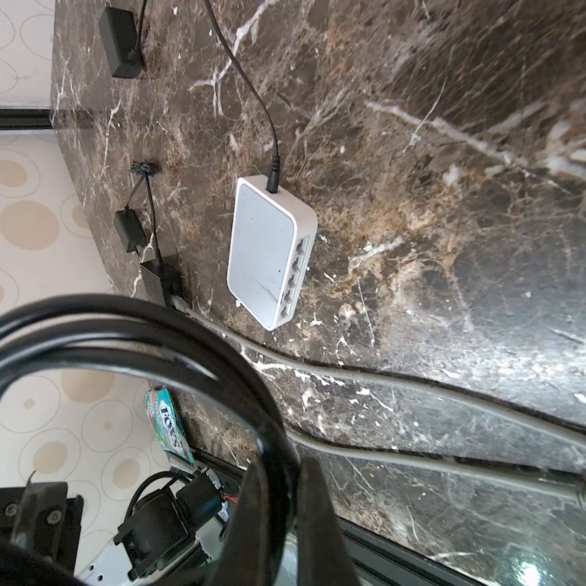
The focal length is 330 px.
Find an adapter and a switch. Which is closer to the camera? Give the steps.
Adapter: pixel (120, 43), depth ≈ 33.3 cm
Switch: pixel (262, 254), depth ≈ 25.5 cm
Depths: 25.5 < 33.3
Answer: switch
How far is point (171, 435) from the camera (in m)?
0.614
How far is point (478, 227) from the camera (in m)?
0.159
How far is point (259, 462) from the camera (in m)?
0.089
